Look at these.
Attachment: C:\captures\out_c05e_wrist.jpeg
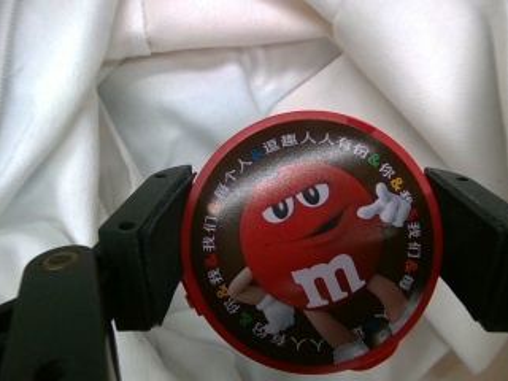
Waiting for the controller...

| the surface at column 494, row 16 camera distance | 0.129 metres |
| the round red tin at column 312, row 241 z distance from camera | 0.071 metres |
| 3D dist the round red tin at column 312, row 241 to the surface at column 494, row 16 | 0.129 metres |
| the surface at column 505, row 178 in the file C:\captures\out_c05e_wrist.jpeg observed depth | 0.134 metres |
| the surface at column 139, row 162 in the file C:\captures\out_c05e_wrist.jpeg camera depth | 0.185 metres |
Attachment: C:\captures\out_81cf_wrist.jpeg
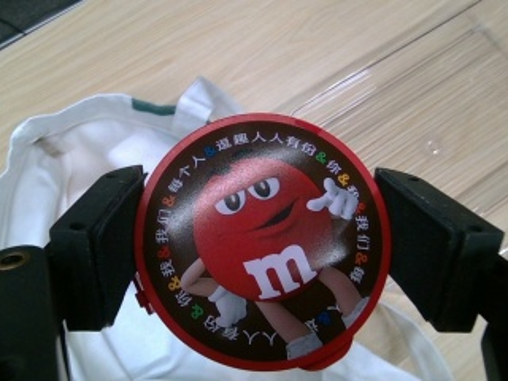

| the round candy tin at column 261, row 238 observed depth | 0.075 metres |
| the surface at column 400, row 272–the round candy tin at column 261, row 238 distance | 0.037 metres |
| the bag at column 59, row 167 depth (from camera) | 0.279 metres |
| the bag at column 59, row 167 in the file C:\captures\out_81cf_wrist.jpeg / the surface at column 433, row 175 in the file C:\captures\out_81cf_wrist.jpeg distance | 0.331 metres |
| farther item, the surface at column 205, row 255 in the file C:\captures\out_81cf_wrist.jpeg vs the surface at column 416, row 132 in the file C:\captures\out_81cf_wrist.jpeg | The surface at column 416, row 132 in the file C:\captures\out_81cf_wrist.jpeg |
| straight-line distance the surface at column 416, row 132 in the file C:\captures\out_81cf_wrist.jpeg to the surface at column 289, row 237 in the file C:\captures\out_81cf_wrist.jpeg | 0.303 metres |
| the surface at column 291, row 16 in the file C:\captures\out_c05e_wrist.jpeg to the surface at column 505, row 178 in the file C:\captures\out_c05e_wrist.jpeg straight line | 0.120 metres |
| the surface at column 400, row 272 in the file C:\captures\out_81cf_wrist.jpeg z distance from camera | 0.085 metres |
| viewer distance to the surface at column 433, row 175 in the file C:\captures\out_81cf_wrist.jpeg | 0.325 metres |
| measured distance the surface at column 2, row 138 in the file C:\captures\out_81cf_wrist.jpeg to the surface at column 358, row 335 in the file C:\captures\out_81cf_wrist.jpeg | 0.376 metres |
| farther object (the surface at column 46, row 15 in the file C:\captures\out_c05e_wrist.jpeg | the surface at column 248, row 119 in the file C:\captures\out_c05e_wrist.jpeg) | The surface at column 248, row 119 in the file C:\captures\out_c05e_wrist.jpeg |
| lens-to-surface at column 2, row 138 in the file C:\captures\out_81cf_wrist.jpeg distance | 0.322 metres |
